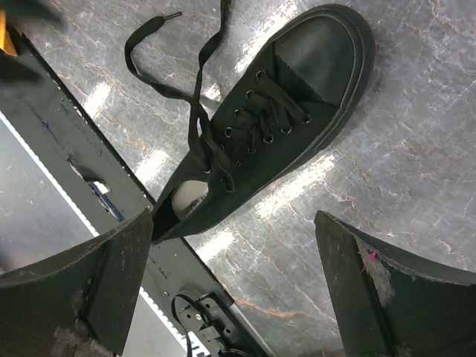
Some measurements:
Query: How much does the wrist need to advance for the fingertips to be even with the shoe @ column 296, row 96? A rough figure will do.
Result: The shoe @ column 296, row 96: 10 cm.
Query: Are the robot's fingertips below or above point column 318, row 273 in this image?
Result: In the image, the robot's fingertips are above point column 318, row 273.
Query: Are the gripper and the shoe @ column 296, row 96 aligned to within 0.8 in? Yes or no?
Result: no
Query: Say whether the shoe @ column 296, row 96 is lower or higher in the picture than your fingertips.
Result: The shoe @ column 296, row 96 is higher in the picture.
